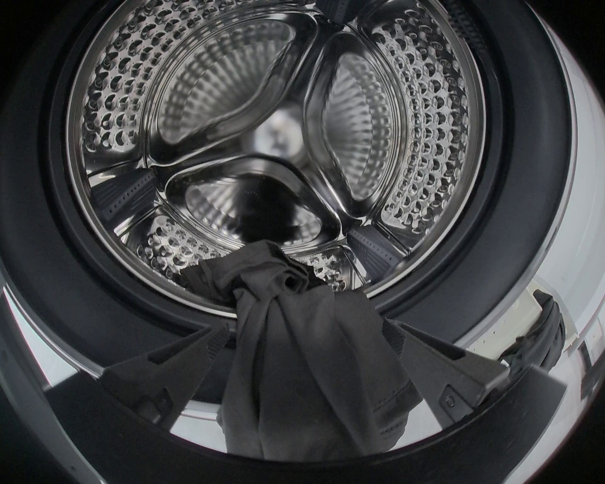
Is the drum @ (277, 126) nearer than 40 centimetres to the camera or not? Answer: yes
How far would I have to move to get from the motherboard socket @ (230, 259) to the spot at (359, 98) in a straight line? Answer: not found
